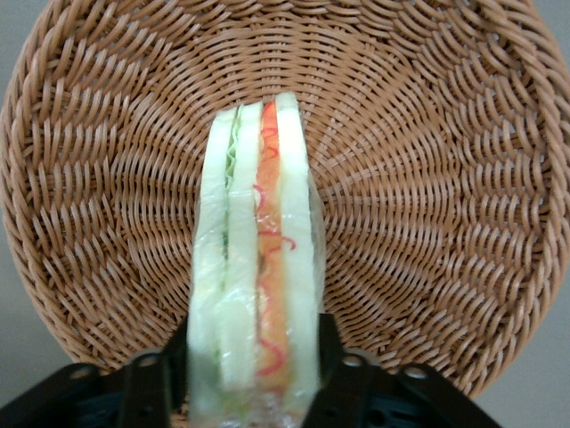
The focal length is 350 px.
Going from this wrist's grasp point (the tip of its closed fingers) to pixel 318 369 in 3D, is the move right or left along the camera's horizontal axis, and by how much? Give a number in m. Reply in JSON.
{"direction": "right", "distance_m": 0.023}

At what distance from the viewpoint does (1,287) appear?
25.2 cm

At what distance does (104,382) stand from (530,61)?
21.2 centimetres

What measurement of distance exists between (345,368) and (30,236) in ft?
0.597

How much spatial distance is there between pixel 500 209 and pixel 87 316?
0.248 m

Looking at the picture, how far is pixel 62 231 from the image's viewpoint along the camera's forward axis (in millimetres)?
204

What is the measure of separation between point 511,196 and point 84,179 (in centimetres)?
24.5

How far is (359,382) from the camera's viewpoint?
0.335 feet

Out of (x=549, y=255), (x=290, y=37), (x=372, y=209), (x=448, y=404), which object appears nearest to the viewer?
(x=448, y=404)

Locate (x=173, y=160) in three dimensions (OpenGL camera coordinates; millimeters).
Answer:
(-72, 36, -218)

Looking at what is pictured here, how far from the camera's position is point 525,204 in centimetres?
17.8

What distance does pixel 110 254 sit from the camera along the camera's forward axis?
0.223 m

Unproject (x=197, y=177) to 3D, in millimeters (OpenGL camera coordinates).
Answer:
(-57, 26, -220)

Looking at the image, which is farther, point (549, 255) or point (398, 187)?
point (398, 187)

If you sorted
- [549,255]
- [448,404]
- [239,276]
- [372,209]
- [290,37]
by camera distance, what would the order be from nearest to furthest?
1. [448,404]
2. [239,276]
3. [549,255]
4. [290,37]
5. [372,209]

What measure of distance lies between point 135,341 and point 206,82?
0.168 m

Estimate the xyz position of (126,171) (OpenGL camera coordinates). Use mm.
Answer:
(-102, 30, -218)

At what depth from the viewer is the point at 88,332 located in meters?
0.208

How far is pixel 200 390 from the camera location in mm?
122

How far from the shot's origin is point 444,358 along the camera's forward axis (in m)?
0.202

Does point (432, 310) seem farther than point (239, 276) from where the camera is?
Yes

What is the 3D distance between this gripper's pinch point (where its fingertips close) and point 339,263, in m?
0.082

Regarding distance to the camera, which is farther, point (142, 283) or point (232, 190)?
point (142, 283)

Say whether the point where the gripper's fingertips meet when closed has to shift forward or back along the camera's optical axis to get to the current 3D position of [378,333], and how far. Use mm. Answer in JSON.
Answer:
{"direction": "forward", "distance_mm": 69}

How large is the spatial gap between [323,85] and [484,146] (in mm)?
97

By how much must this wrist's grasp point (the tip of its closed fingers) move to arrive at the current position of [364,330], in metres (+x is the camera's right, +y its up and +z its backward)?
(0.064, -0.023, -0.069)

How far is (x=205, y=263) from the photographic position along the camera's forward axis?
0.134 meters
